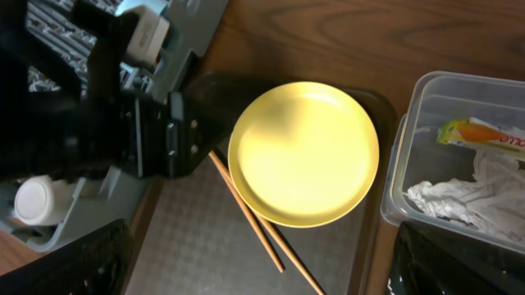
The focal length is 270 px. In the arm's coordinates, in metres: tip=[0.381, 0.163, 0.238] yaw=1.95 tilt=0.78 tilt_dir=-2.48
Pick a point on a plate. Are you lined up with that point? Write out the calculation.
Plate: pixel (303, 150)
Where the gripper would land, going straight down: (314, 236)
Error right in the picture ~ -0.008 m
Error up in the picture ~ 0.107 m
Picture right, in the arm's axes = (cos(yaw), sin(yaw)) = (cos(1.95), sin(1.95)) = (-0.370, 0.929)
Picture up, in the arm's axes = (-sin(yaw), cos(yaw)) = (-0.929, -0.370)
Move = error right * picture right + error up * picture up = -0.008 * (-0.370, 0.929) + 0.107 * (-0.929, -0.370) = (-0.096, -0.047) m
Goal = tip + move = (0.381, 0.163) + (-0.096, -0.047) = (0.285, 0.116) m
Length of the move = sqrt((-0.096)**2 + (-0.047)**2) = 0.107 m
Lined up (within 0.02 m)? 0.107 >= 0.02, so no
